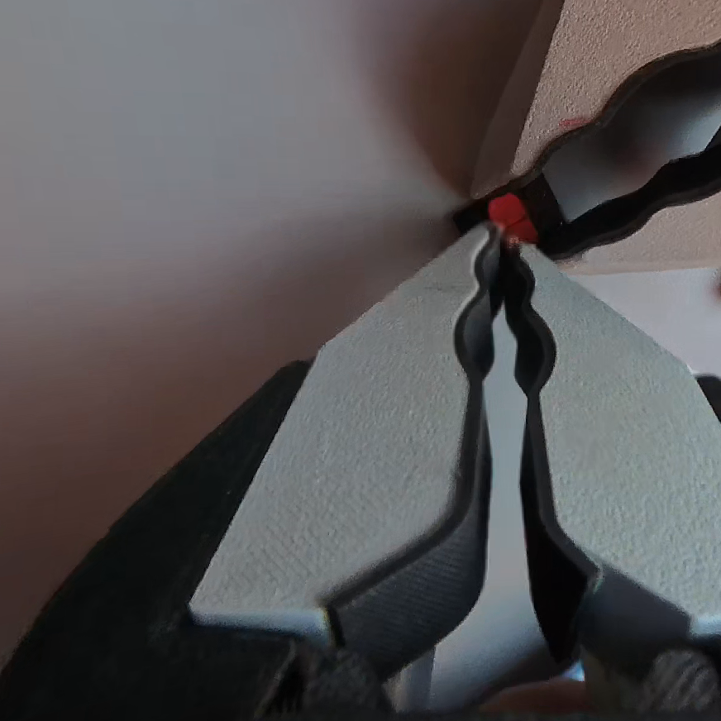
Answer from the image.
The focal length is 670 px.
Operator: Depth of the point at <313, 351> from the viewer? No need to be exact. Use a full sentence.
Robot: The estimated depth of the point at <313, 351> from the camera is 0.17 metres.
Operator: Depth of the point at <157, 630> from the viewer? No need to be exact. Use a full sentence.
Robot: The estimated depth of the point at <157, 630> from the camera is 0.07 metres.
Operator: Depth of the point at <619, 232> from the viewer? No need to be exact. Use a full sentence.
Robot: The estimated depth of the point at <619, 232> from the camera is 0.12 metres.
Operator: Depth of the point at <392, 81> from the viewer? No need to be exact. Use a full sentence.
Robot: The estimated depth of the point at <392, 81> from the camera is 0.15 metres.
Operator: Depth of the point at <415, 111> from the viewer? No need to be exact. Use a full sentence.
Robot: The estimated depth of the point at <415, 111> from the camera is 0.15 metres.
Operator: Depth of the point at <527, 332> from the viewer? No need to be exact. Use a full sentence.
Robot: The estimated depth of the point at <527, 332> from the camera is 0.11 metres.
